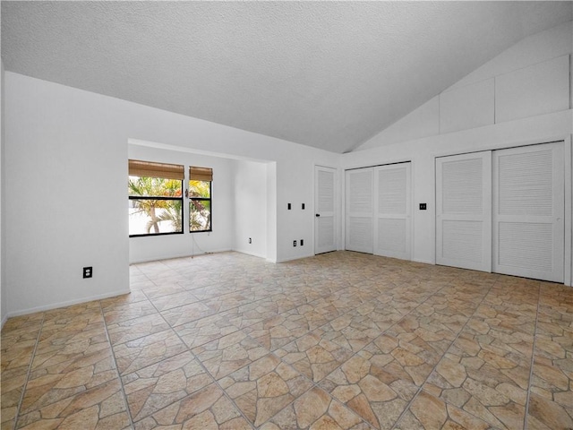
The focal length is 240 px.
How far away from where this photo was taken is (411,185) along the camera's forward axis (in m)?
4.96

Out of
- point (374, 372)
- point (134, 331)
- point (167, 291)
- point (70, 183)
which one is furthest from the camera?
point (167, 291)

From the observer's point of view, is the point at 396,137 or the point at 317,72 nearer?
the point at 317,72

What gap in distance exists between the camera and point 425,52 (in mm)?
3469

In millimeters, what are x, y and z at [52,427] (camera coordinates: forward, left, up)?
(1264, 1212, -1101)

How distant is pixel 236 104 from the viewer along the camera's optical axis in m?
3.60

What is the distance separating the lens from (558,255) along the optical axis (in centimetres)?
348

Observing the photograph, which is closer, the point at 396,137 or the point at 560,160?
the point at 560,160

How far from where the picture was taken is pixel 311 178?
5.51 m

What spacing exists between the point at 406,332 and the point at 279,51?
328 cm

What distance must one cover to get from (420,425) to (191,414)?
1.22 meters

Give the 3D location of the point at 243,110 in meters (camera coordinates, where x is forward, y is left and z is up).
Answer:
(3.76, 0.67, 1.61)

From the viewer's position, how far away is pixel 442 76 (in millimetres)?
4148

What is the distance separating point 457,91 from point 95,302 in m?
6.45

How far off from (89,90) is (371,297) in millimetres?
4182

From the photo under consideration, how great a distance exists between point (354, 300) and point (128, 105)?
3756 mm

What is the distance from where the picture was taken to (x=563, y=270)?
3.44 m

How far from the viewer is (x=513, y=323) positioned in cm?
234

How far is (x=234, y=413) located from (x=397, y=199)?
16.0 feet

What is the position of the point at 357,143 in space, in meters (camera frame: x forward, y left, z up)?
(5.72, -1.67, 1.67)

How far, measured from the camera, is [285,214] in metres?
5.02

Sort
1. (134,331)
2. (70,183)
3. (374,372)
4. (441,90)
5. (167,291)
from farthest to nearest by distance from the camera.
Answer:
(441,90)
(167,291)
(70,183)
(134,331)
(374,372)

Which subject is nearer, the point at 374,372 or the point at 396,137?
the point at 374,372
